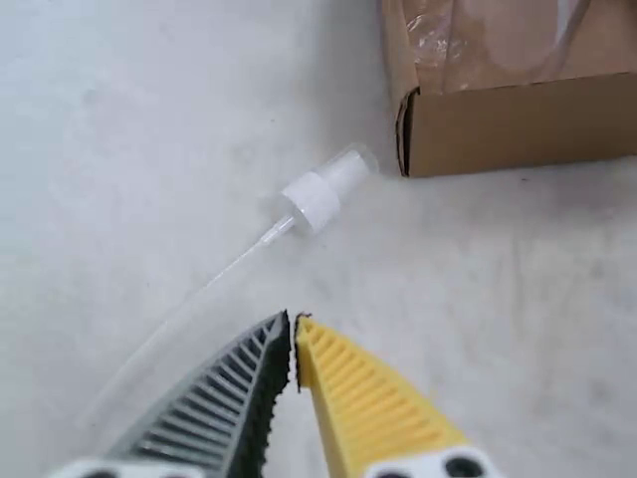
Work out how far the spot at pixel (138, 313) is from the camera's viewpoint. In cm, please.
18.7 cm
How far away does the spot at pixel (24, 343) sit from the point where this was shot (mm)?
186 mm
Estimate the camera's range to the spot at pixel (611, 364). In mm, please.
159 mm
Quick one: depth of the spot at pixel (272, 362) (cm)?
11.2 cm
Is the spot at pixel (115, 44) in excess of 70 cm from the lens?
no
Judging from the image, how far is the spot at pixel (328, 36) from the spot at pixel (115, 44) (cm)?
12.6 cm
